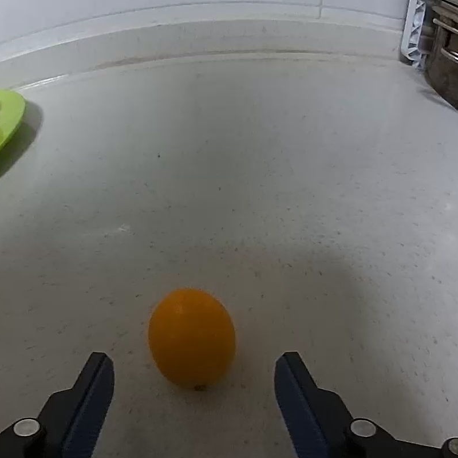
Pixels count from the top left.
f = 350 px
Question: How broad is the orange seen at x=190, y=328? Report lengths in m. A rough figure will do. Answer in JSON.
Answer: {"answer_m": 0.03}

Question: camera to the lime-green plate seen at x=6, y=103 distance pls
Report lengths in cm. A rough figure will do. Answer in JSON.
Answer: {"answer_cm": 29}

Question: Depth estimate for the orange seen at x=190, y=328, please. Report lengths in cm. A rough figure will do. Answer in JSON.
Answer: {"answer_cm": 12}

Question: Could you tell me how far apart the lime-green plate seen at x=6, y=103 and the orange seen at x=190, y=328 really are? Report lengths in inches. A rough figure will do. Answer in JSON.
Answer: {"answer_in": 12}

